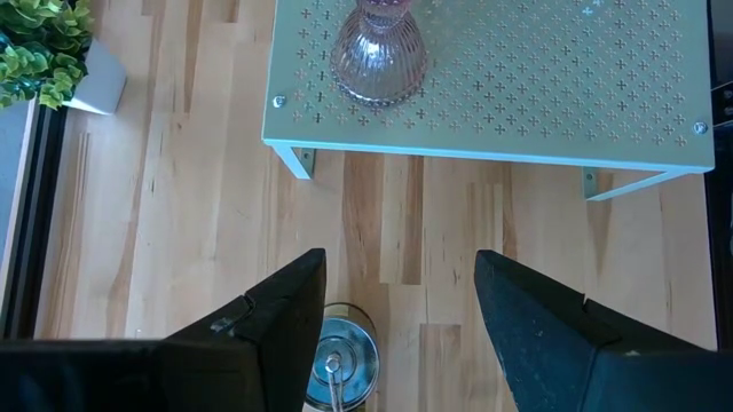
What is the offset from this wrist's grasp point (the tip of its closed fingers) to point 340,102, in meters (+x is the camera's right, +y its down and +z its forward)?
(-0.031, -0.095, 0.155)

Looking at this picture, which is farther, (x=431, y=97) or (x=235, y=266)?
(x=235, y=266)

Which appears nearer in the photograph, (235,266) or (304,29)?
(304,29)

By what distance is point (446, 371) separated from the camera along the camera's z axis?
388 mm

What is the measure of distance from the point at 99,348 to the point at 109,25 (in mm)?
538

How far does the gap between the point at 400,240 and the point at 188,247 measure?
0.757 feet

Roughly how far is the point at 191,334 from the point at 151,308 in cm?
39.8

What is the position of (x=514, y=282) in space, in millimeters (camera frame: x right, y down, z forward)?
(33, 16, 83)

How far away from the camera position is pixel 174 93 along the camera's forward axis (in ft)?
1.390

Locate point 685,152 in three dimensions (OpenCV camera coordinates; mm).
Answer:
(225, -40, 261)

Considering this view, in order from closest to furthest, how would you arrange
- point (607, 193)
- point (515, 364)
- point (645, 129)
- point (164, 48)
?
point (515, 364) → point (645, 129) → point (607, 193) → point (164, 48)

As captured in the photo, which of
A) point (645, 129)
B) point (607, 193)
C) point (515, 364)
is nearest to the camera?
point (515, 364)

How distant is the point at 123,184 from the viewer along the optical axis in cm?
41.0

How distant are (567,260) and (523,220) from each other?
0.064m

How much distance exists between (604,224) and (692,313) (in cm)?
13.0

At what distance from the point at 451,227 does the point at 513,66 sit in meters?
0.186

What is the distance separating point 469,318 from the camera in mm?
395

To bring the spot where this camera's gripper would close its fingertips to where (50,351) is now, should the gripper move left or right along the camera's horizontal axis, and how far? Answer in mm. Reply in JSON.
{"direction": "left", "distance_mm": 41}

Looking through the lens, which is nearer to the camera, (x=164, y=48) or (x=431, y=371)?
(x=431, y=371)

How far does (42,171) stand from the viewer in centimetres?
39.6

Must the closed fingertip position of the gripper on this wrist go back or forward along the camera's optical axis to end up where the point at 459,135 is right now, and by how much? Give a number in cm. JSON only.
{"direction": "forward", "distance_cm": 15.2}

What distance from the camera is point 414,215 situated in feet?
1.342

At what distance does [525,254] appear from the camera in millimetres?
404

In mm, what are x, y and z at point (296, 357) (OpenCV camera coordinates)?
(-15, 31, 78)

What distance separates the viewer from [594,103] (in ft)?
0.875

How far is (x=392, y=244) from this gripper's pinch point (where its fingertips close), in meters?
0.296

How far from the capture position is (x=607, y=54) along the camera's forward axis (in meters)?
0.272
